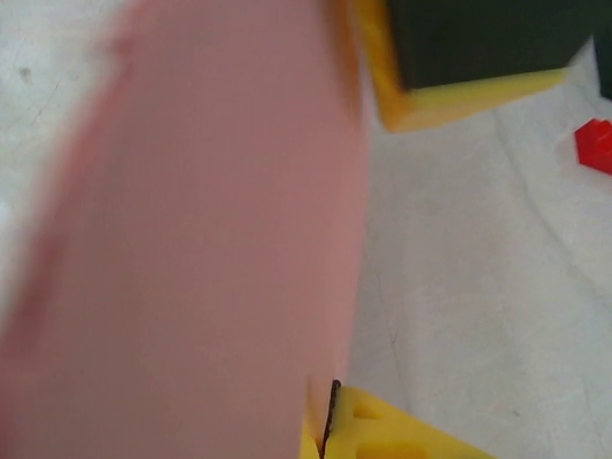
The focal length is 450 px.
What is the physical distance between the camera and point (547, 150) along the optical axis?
1.112 feet

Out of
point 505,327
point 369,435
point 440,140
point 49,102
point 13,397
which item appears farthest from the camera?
point 440,140

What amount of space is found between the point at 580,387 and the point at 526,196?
12.9 centimetres

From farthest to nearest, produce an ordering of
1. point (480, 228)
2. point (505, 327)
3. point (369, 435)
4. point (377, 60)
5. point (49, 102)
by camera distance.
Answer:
point (480, 228), point (505, 327), point (49, 102), point (377, 60), point (369, 435)

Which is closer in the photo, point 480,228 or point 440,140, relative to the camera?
point 480,228

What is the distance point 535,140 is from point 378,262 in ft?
0.590

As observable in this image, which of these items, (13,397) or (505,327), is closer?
(13,397)

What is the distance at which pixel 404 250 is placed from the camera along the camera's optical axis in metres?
0.263

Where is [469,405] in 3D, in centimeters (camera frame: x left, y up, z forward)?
(-8.7, -9.4, 23.5)

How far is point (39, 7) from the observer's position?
254 mm

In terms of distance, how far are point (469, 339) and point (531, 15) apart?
0.684 feet

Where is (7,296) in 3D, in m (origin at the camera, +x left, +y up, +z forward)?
(0.126, -0.028, 0.191)

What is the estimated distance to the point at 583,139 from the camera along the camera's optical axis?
0.345m

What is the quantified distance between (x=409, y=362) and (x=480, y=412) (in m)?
0.048

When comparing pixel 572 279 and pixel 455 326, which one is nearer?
pixel 455 326

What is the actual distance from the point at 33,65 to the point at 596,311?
14.32 inches

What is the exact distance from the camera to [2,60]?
23.4 centimetres

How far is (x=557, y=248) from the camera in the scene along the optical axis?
301mm

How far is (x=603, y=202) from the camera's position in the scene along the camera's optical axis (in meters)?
0.335

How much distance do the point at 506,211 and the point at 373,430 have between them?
264 millimetres

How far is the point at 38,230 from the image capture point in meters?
0.205

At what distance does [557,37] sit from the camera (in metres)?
0.081

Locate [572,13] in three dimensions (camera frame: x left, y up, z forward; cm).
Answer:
(-4.6, 3.8, 7.8)
